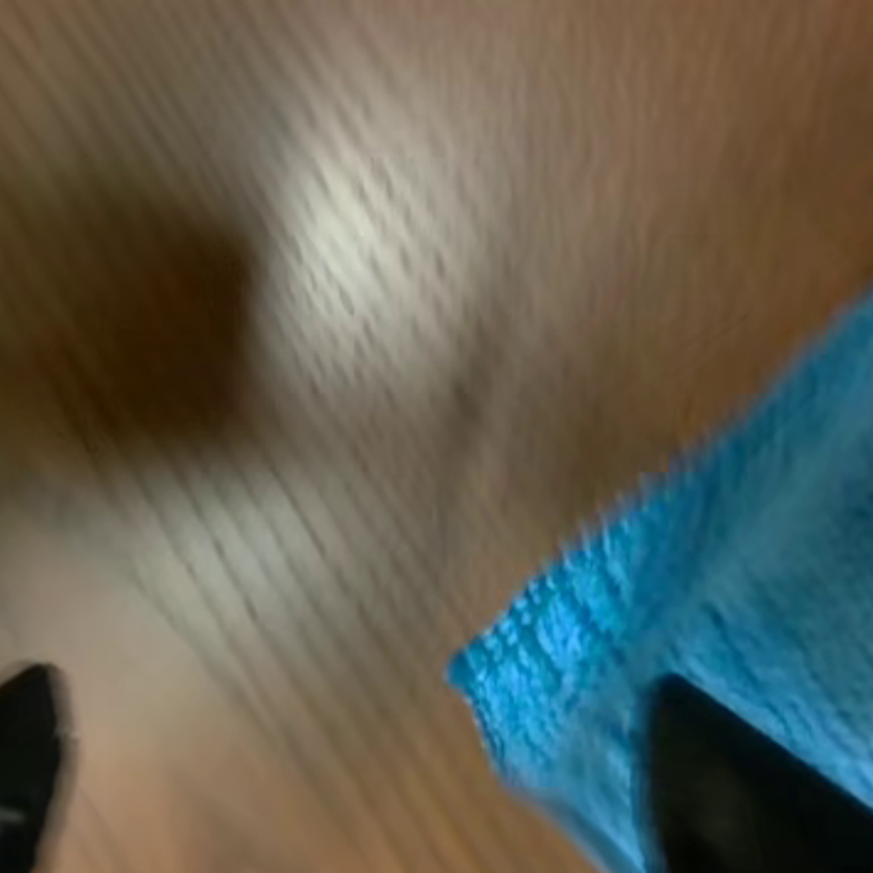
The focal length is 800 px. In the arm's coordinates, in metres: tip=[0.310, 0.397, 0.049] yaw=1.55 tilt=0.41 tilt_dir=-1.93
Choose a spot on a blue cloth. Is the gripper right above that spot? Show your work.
Blue cloth: at (871, 566)
Spot straight below the gripper: (473, 539)
Error right in the picture ≈ 0.062 m
Error up in the picture ≈ 0.007 m (measured in the arm's xy plane; from this camera angle, the point appears below the landing spot)
Picture right, in the arm's axes = (cos(yaw), sin(yaw)) = (cos(1.55), sin(1.55)) = (0.021, 1.000)
Picture up, in the arm's axes = (-sin(yaw), cos(yaw)) = (-1.000, 0.021)
Move = error right × picture right + error up × picture up = 0.062 × (0.021, 1.000) + 0.007 × (-1.000, 0.021) = (-0.006, 0.062) m
Goal = tip + move = (0.310, 0.397) + (-0.006, 0.062) = (0.304, 0.459) m
Length of the move = √((-0.006)² + 0.062²) = 0.062 m
Lined up (within 0.02 m)? 0.062 ≥ 0.02, so no
